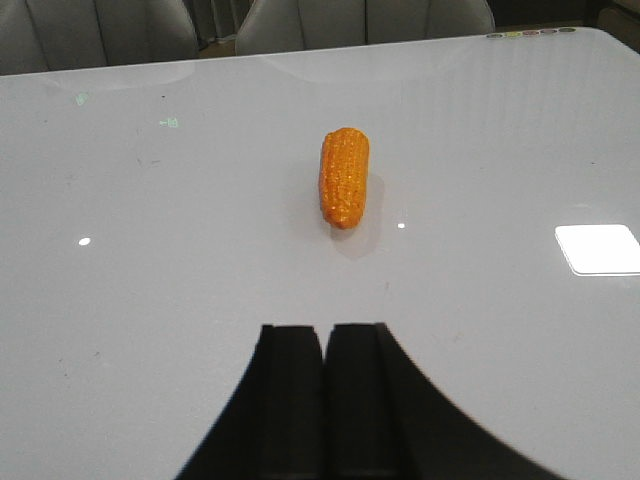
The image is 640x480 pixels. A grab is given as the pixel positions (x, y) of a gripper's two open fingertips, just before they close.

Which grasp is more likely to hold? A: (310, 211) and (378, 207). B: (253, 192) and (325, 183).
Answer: A

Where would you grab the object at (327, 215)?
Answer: [[310, 190], [379, 189]]

